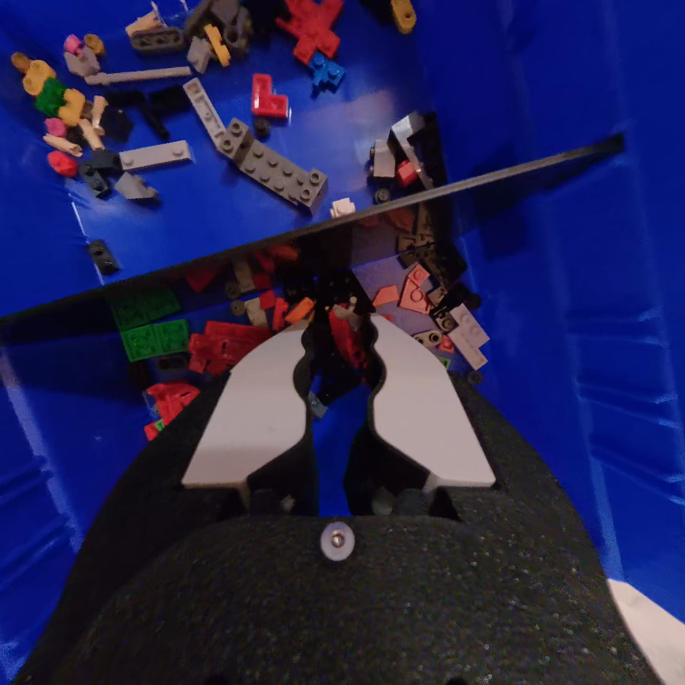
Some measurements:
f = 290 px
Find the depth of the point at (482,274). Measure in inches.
approx. 5.2 inches
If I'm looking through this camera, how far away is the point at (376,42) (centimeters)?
approx. 12.9 centimeters
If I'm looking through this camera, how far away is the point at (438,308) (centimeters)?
approx. 14.1 centimeters
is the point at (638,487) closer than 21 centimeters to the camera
yes
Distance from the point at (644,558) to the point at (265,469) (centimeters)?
approx. 12.5 centimeters
